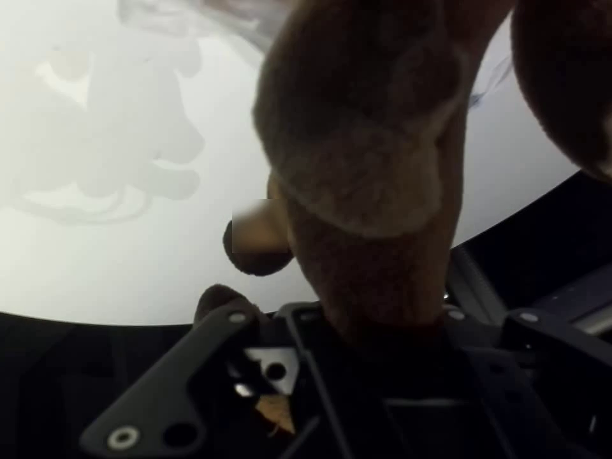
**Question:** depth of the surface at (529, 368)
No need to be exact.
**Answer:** The depth is 111 millimetres.

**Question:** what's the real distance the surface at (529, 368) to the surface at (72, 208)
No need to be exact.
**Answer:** Roughly 441 millimetres in a straight line.

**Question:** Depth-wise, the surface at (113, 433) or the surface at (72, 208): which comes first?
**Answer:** The surface at (113, 433) is closer to the camera.

